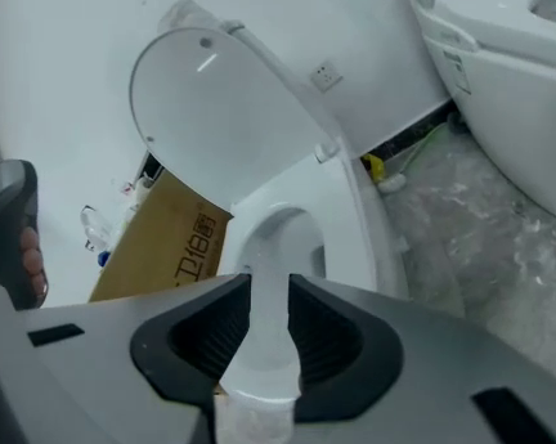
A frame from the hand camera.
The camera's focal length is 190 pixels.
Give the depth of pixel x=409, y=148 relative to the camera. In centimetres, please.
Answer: About 65.3 centimetres from the camera.
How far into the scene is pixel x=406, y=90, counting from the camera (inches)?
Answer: Pixel x=406, y=90 sits about 19.1 inches away.
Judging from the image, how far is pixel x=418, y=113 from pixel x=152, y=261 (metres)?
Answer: It comes to 1.001 metres.
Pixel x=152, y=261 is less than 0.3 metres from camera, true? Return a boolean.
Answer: False
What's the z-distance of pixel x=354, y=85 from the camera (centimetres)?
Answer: Its depth is about 49.4 centimetres.
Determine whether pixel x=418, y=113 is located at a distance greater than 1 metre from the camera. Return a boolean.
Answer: False
